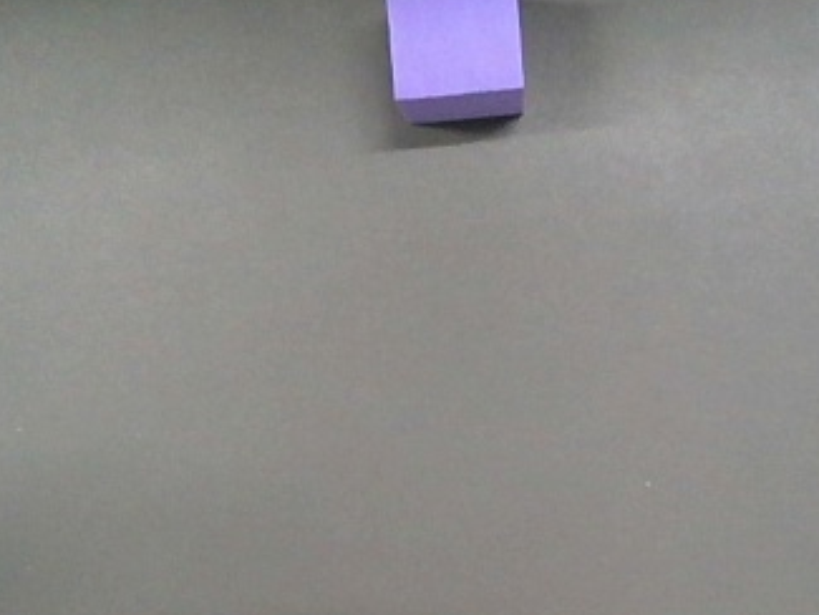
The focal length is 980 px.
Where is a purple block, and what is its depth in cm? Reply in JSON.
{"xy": [449, 11], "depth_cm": 47.8}
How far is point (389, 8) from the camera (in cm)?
48.1
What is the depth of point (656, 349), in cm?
54.0
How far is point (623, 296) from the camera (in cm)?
53.7
